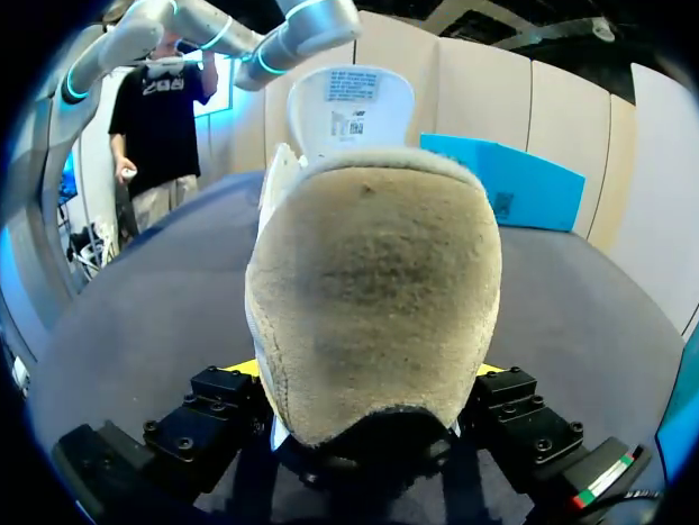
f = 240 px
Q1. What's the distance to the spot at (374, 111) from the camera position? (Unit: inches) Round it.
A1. 5 in

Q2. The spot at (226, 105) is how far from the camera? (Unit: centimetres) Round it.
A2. 142 cm

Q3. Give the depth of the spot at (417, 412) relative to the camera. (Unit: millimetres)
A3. 51 mm

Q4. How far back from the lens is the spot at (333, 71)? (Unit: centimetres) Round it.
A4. 11 cm

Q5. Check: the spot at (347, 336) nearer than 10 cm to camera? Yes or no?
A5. Yes

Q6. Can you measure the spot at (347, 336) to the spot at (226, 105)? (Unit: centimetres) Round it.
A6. 215 cm

